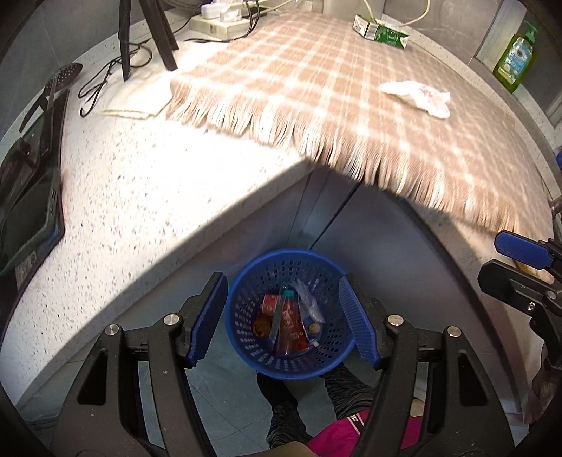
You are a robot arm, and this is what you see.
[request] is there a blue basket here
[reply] yes
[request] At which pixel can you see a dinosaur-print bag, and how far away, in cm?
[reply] The camera can't see the dinosaur-print bag from here.
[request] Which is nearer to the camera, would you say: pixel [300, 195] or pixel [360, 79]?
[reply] pixel [360, 79]
